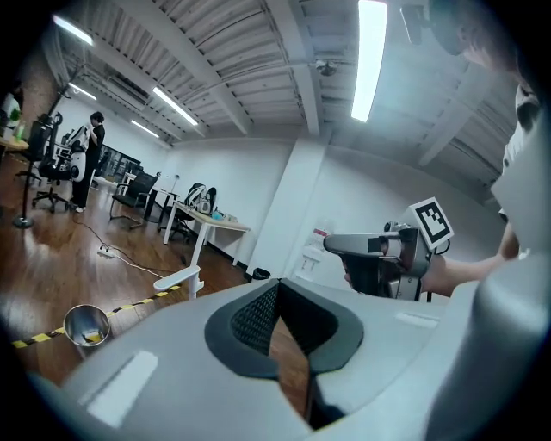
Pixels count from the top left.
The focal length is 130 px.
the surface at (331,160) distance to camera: 6.6 feet.
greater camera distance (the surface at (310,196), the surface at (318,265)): The surface at (310,196).
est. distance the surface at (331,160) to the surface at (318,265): 5.6 feet.
